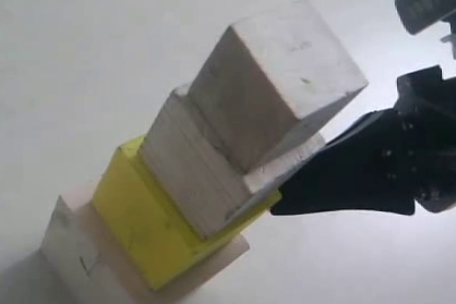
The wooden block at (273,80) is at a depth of 16.8 cm.
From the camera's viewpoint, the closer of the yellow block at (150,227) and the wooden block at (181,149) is the wooden block.
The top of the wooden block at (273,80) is 22.6 cm above the tabletop.
